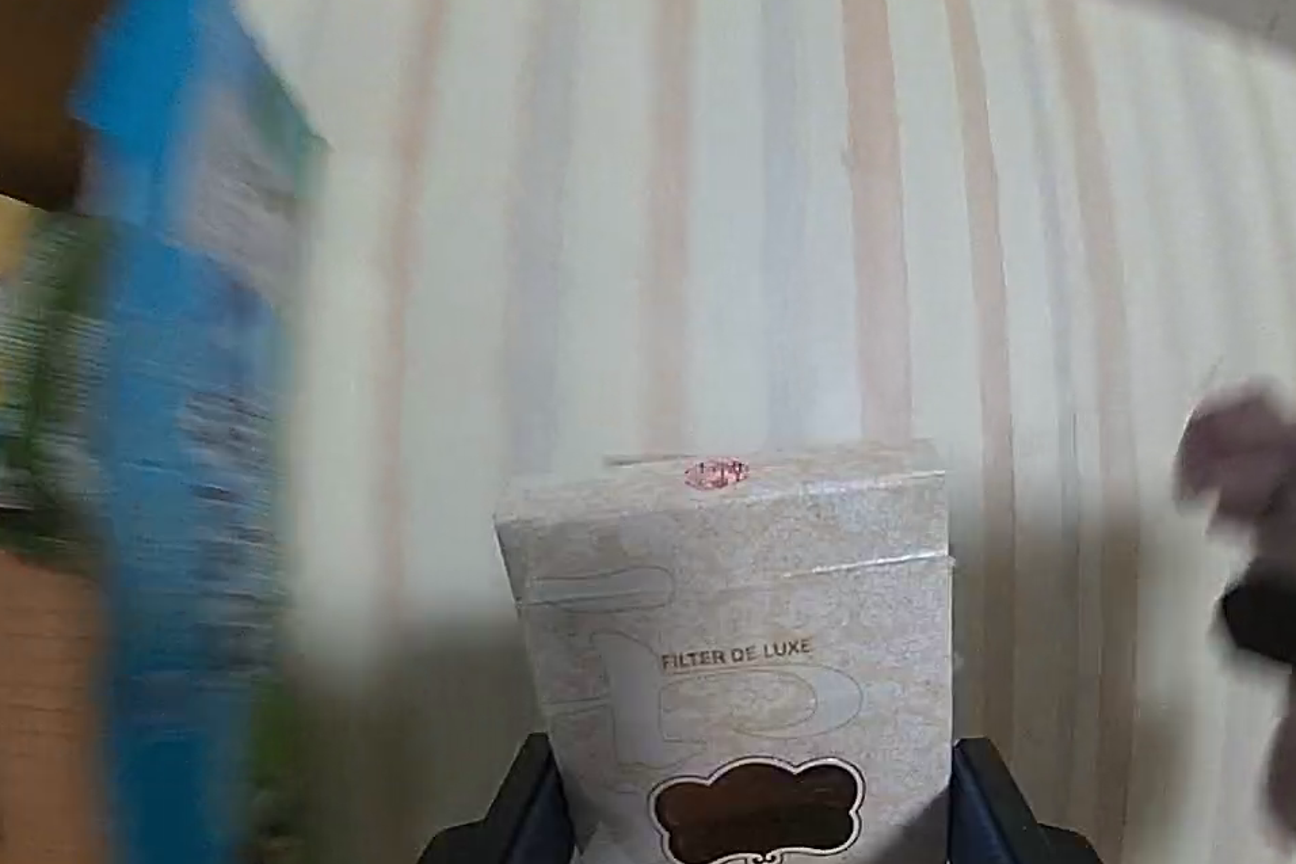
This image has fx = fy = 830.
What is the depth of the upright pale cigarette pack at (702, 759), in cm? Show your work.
Actual size ≈ 5.2 cm
Opposite edges: (561, 771), (953, 740)
Size in pixels = √((953 − 561)² + (771 − 740)²) = 393 px
Distance = focal length × actual size / size in pixels = 830 × 5.2 / 393 = 11.0 cm
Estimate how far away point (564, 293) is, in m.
0.226
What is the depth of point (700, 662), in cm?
10.1
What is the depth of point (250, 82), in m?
0.162
